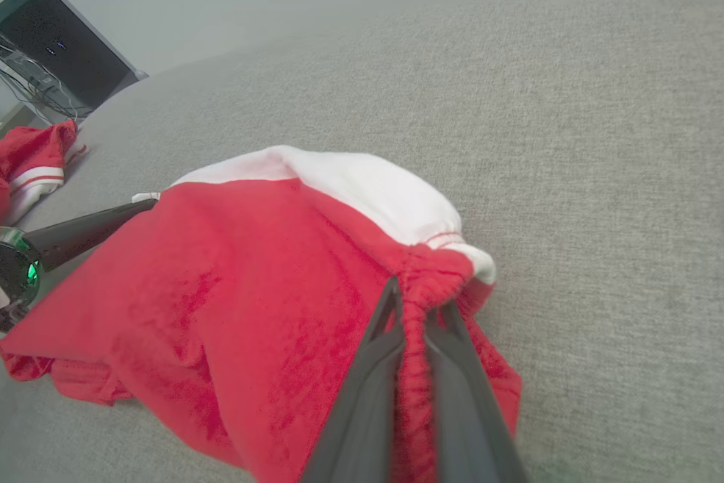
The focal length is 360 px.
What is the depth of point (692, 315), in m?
0.112
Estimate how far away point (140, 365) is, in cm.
13.4
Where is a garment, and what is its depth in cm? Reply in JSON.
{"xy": [204, 321], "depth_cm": 13.1}
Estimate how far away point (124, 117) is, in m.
0.410
